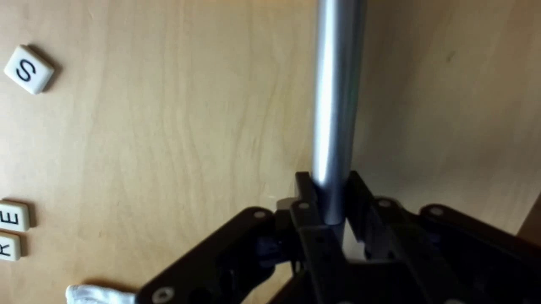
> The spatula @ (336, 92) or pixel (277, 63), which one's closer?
the spatula @ (336, 92)
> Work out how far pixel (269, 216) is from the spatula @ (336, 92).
6.1cm
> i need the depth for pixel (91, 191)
19.0cm
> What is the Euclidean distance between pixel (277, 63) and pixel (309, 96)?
2.4cm
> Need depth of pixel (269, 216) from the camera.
12.0cm
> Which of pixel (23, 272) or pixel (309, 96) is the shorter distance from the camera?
pixel (309, 96)
